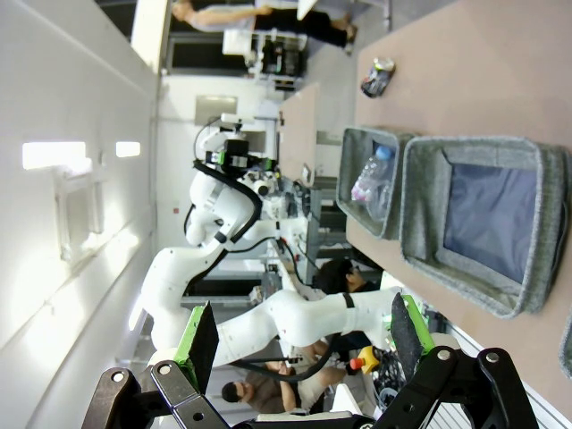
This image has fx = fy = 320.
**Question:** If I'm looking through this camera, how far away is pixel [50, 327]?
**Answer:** About 1.89 m.

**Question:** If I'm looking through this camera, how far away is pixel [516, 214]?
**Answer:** About 0.38 m.

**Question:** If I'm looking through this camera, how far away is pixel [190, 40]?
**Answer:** About 5.29 m.

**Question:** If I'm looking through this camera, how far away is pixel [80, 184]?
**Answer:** About 2.51 m.

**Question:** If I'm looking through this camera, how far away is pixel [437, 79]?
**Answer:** About 0.56 m.

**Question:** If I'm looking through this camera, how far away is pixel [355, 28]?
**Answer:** About 2.84 m.

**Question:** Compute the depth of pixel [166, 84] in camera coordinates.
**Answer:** About 5.28 m.

